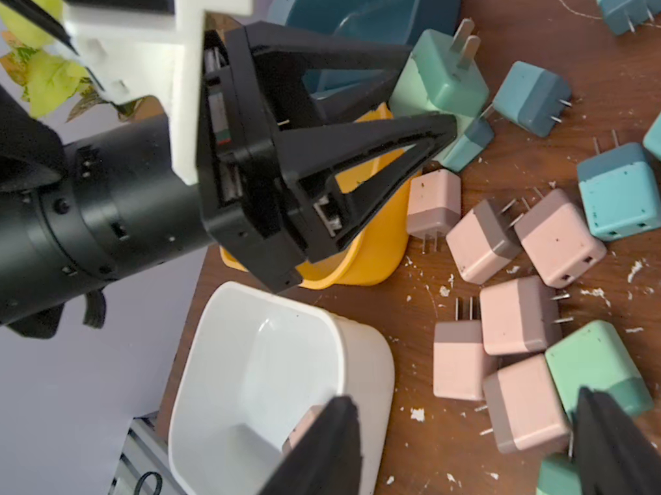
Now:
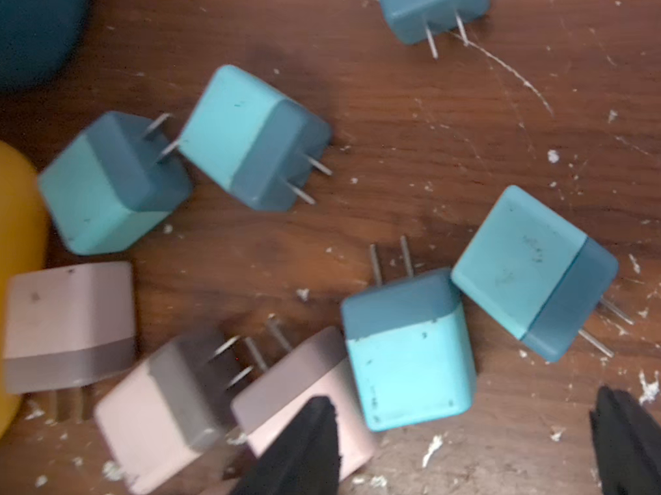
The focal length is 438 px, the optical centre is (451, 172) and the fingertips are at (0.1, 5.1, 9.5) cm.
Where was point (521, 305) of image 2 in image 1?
out of view
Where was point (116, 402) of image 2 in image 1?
[456, 230]
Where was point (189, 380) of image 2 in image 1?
[492, 215]
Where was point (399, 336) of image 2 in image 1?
[609, 175]
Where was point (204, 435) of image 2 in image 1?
[500, 244]
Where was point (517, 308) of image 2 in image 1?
out of view
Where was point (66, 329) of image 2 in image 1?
[435, 197]
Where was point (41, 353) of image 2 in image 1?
[424, 210]
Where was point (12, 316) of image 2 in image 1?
[412, 194]
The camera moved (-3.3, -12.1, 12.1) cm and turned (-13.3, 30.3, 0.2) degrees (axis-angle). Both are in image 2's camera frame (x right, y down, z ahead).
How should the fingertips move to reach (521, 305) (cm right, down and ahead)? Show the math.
Match in image 1: out of view, so can't triangulate
Depth by eye ≈ 15.7 cm
Right of the camera ≈ 2.5 cm
Down from the camera ≈ 4.5 cm
From the fingertips = (right, down, depth) − fingertips = (2.5, 4.5, 15.7) − (0.1, 5.1, 9.5) = (2.4, -0.6, 6.2) cm
Would closing now pinch that exact spot? no
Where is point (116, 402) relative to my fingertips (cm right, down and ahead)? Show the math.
Match in image 1: (456, 230)
Lens distortion: small
With the camera's turn undone = (456, 230) rotated by (13.3, -30.3, -0.2) degrees = (201, 127)
Shift in y = 127 − 402 = -275 px
Pixels from centre = 127 − 172 = -45 px
Depth = (focal length × move down − pixels from centre × move ahead) / shift = (438 × (-12.1) − (-45) × 12.1) / (-275) = (-5299.8 − (-544.5)) / (-275) = -4755.3 / (-275) = 17.3 cm
Right of the camera ≈ -13.4 cm
Down from the camera ≈ 8.5 cm
From the fingertips = (right, down, depth) − fingertips = (-13.4, 8.5, 17.3) − (0.1, 5.1, 9.5) = (-13.5, 3.4, 7.8) cm
Would closing now pinch that exact spot? no
